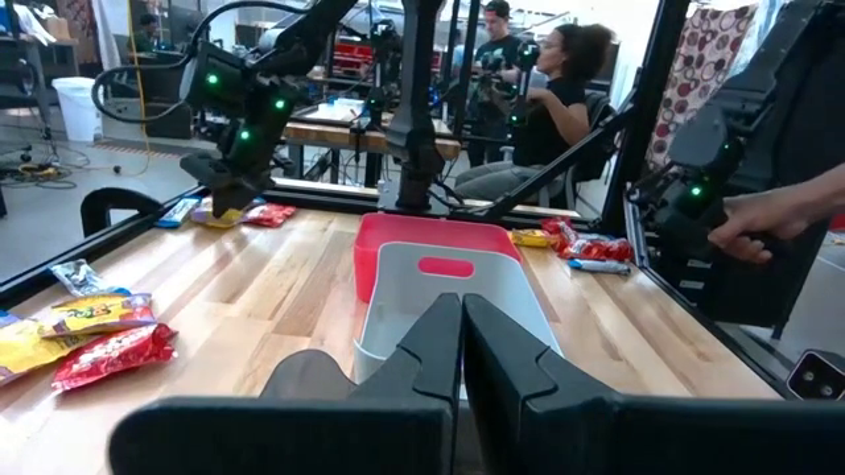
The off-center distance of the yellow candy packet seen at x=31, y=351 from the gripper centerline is 31.2cm to the left.
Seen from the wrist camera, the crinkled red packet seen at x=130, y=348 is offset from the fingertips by 24.3cm to the left.
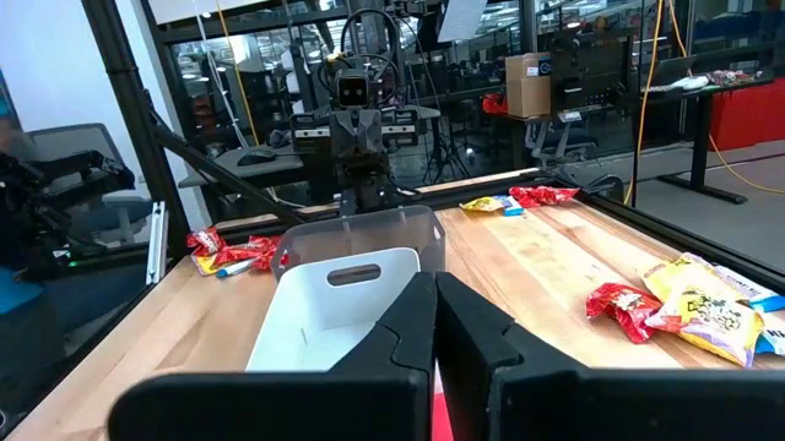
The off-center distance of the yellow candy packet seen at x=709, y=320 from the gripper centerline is 25.6cm to the right.
